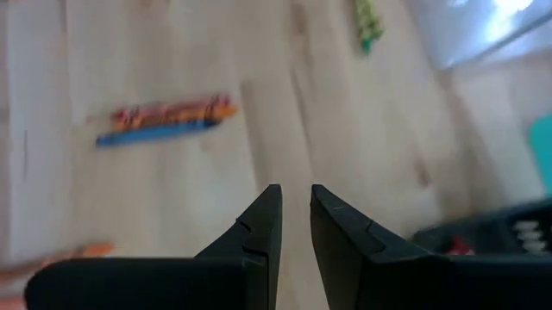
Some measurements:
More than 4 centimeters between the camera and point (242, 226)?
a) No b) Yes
b)
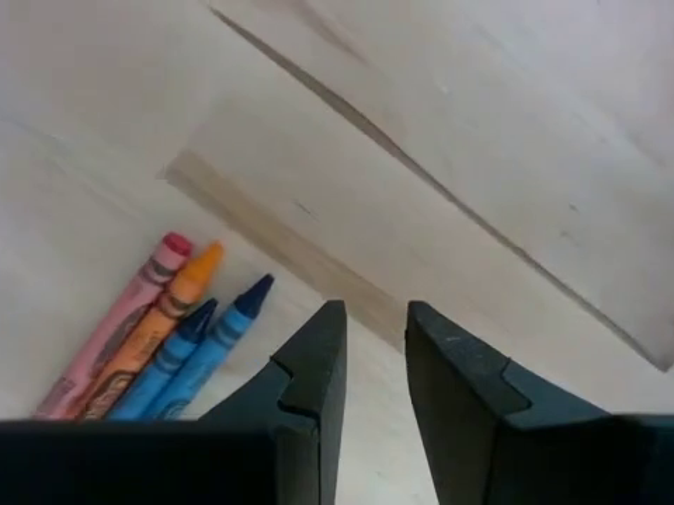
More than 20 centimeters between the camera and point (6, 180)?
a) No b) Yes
a)
